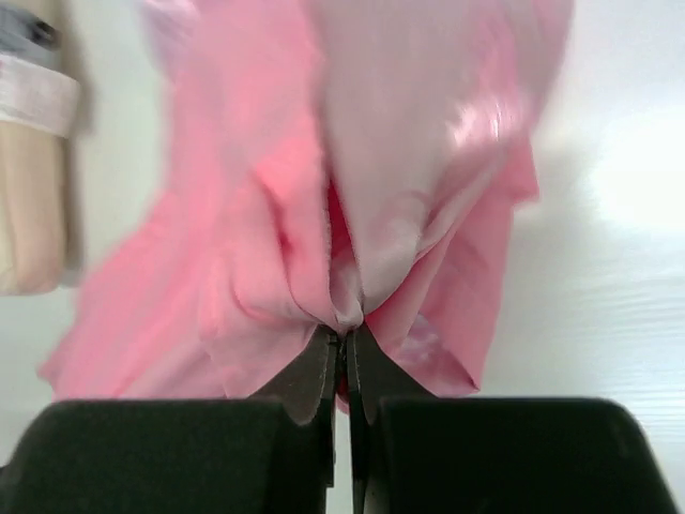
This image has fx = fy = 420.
Prompt: What depth does the camera see the surface at <177, 216> at?
Response: 33.7 centimetres

Prompt: What depth does the camera see the surface at <417, 85> at?
Response: 22.8 centimetres

Prompt: What depth does the camera see the surface at <562, 308> at?
Response: 23.9 centimetres

Prompt: What depth does the camera see the surface at <127, 303> at?
Response: 36.9 centimetres

Prompt: What depth does the camera see the surface at <20, 170> at?
Response: 34.4 centimetres

Prompt: What depth does the camera see the surface at <191, 453> at?
Response: 3.1 centimetres

Prompt: The surface at <77, 183> to the surface at <20, 170>, how far?
Response: 5.4 centimetres

